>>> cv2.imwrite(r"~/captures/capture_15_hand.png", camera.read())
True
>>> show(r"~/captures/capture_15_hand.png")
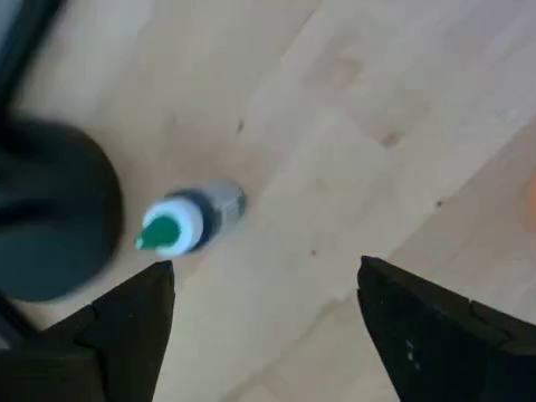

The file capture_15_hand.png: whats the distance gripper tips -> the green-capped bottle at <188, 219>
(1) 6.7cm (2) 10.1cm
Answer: (1)
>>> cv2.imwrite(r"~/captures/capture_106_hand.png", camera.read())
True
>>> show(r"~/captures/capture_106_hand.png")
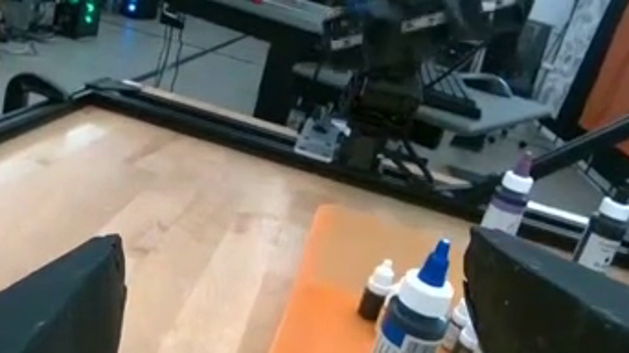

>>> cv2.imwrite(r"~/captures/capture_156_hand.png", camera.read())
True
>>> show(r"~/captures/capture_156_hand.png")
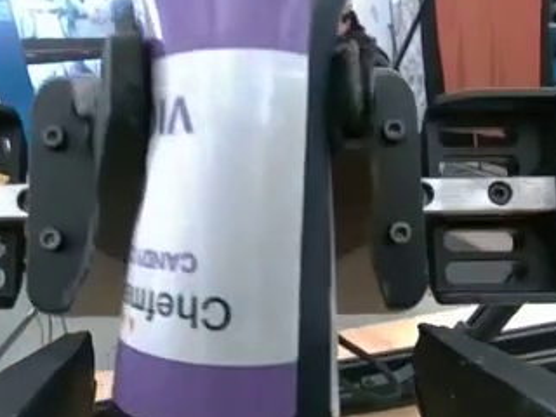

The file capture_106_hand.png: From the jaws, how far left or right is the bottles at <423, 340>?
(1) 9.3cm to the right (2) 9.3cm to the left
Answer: (1)
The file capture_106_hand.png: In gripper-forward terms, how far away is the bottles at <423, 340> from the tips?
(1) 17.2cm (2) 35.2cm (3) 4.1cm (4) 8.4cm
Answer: (1)
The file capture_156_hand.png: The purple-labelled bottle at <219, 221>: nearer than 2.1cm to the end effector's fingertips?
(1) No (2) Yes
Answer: (1)
